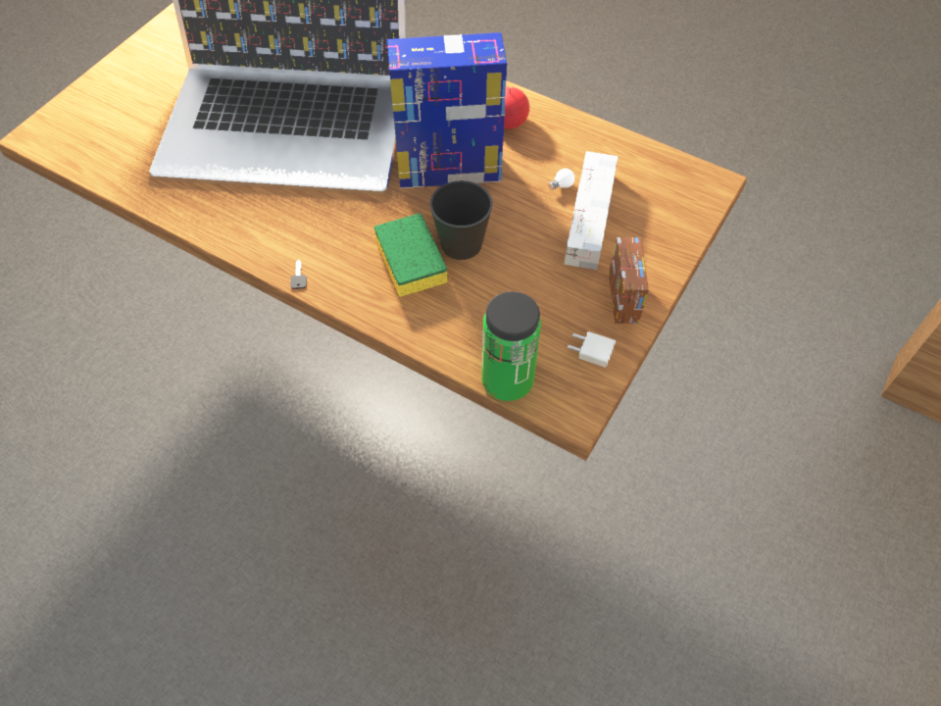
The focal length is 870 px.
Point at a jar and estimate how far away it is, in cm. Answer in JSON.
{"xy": [510, 345], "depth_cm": 95.2}
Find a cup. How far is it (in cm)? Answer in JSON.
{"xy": [461, 211], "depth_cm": 118.2}
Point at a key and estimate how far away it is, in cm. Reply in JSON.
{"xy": [298, 278], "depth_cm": 115.6}
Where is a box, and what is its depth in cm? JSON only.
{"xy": [591, 211], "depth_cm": 117.5}
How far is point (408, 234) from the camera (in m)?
1.162
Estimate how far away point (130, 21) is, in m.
2.912
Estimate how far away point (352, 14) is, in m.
1.281
